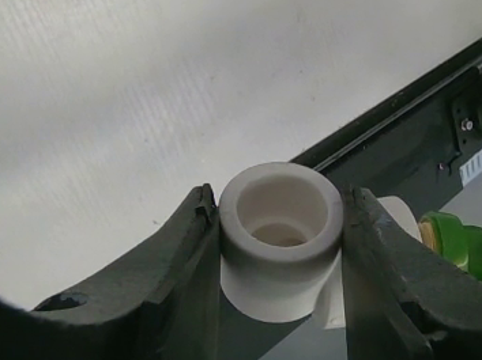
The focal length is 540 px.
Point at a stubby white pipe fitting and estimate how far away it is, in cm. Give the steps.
Position in the image: (282, 216)
Endpoints: (281, 163), (281, 322)
Size in the image = 322 - 163 = 159 px
Physical size ~ 4.1 cm
Distance = focal length * physical size / size in the image = 540 * 4.1 / 159 = 13.9 cm
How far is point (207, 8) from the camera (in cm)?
40.0
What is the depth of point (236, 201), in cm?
13.0
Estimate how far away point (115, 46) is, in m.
0.366
